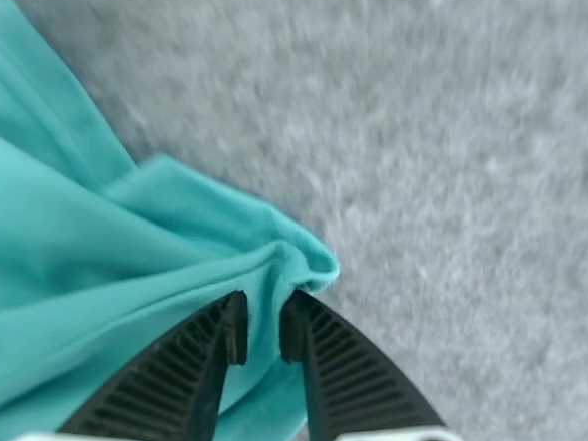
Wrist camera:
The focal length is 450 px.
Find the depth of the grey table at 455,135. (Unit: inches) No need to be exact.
5
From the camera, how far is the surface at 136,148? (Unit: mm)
139
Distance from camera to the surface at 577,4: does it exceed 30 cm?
No
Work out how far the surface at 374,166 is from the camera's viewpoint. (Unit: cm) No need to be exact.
14
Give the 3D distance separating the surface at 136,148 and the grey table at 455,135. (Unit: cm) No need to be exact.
10
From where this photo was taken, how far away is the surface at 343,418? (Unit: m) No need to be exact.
0.08
